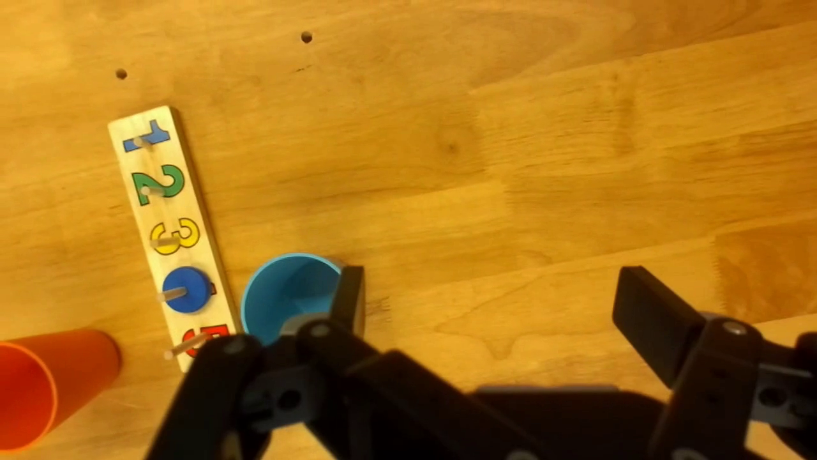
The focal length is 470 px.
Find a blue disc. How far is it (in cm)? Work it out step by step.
Position in the image: (188, 278)
Edges: (187, 266), (187, 312)
Size in the image = 312 - 266 = 46 px
Physical size ~ 3.8 cm
Depth = focal length * physical size / size in the image = 470 * 3.8 / 46 = 38.8 cm
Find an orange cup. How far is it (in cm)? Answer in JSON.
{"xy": [60, 365], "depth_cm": 33.0}
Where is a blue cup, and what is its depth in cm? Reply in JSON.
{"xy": [290, 288], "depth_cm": 38.3}
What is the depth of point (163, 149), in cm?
38.5
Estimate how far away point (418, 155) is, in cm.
38.5
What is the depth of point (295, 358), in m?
0.110
